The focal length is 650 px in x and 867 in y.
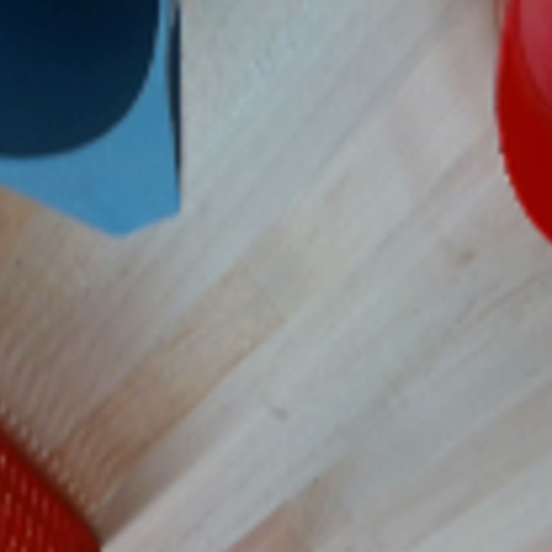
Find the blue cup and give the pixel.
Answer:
(61, 87)

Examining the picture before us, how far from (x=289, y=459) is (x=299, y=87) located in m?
0.161

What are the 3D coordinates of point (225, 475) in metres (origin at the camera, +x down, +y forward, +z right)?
(0.083, 0.364, -0.028)

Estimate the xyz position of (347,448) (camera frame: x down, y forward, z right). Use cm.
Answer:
(6.9, 34.9, 3.8)

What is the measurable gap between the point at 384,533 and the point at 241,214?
0.176 metres

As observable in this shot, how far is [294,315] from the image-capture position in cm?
31.2

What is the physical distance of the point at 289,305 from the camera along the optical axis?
1.014 feet

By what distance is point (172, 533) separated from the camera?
389 mm

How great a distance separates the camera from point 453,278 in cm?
29.6

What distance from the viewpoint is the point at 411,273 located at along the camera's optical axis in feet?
0.973

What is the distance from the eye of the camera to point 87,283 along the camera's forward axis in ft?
1.021

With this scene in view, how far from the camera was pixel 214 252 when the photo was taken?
0.980ft

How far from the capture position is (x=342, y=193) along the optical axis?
0.281 meters

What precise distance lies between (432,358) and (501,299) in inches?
1.53

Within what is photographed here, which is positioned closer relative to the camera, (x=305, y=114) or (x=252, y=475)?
(x=305, y=114)

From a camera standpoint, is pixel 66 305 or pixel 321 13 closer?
pixel 321 13

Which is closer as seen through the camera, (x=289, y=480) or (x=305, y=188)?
(x=305, y=188)

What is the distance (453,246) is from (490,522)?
0.471 feet
